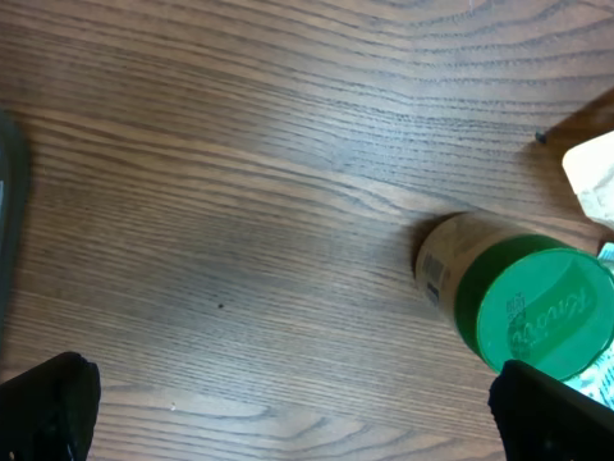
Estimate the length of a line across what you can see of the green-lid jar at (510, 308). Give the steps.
True size ≈ 6.2 cm
Edges: (489, 365), (539, 235)
Size in the image = sqrt((539 - 489)^2 + (365 - 235)^2) = 139 px
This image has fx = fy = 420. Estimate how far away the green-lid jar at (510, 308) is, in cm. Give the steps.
Depth = focal length * true size / size in the image = 420 * 6.2 / 139 = 18.7 cm
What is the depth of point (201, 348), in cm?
26.7
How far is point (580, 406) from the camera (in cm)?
7.0
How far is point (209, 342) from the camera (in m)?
0.266
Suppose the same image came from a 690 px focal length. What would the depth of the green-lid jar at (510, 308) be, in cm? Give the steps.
Depth = focal length * true size / size in the image = 690 * 6.2 / 139 = 30.8 cm
